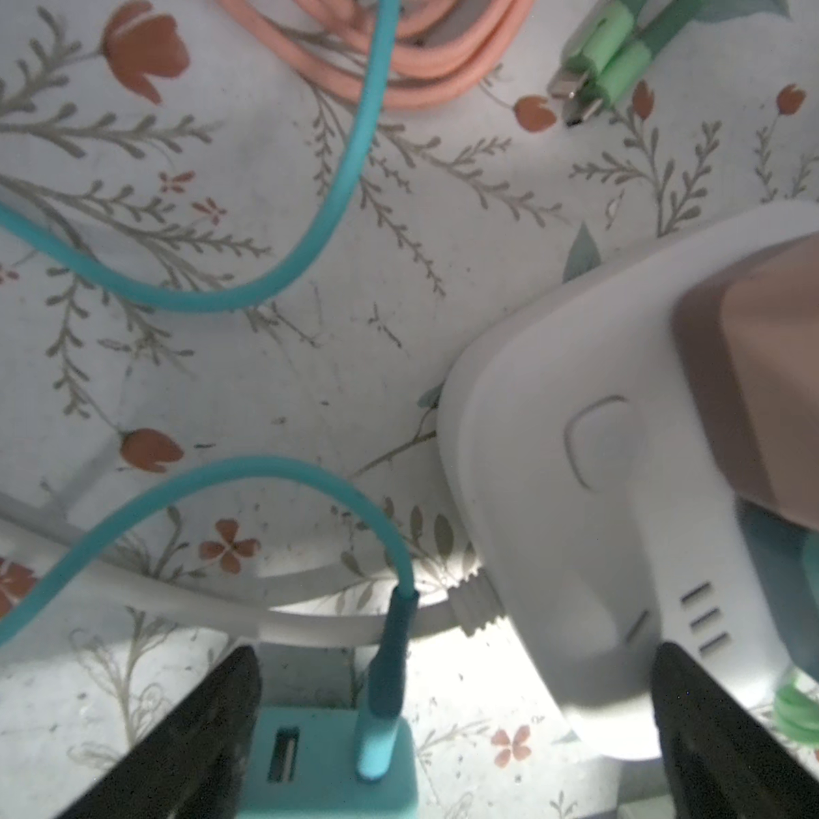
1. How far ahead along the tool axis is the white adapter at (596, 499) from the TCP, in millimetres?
10 millimetres.
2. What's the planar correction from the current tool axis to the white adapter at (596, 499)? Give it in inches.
1.1 inches to the right and 1.3 inches up.
